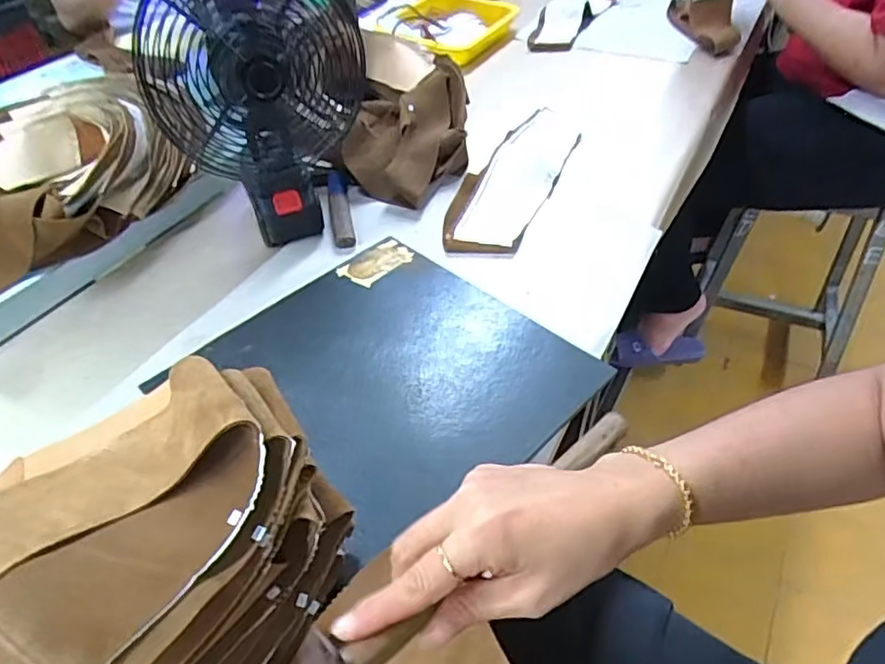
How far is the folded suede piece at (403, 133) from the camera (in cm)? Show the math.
Endpoints: (446, 57), (367, 195)
Actual size ≈ 21.3 cm
Size in pixels = √((446 − 367)² + (195 − 57)²) = 159 px
Focal length ≈ 610 px
Distance = focal length × actual size / size in pixels = 610 × 21.3 / 159 = 81.7 cm
